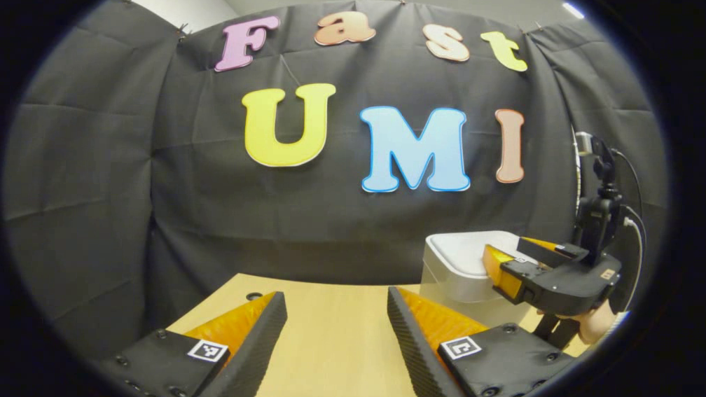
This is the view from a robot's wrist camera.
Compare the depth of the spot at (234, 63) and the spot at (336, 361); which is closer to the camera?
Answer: spot at (336, 361)
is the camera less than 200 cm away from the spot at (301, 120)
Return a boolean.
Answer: True
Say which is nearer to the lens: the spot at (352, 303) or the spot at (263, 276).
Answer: spot at (352, 303)
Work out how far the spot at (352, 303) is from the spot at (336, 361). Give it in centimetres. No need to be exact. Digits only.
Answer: 27
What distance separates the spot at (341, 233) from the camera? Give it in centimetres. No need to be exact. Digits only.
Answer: 76
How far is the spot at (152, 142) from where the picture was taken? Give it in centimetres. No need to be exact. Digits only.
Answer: 70
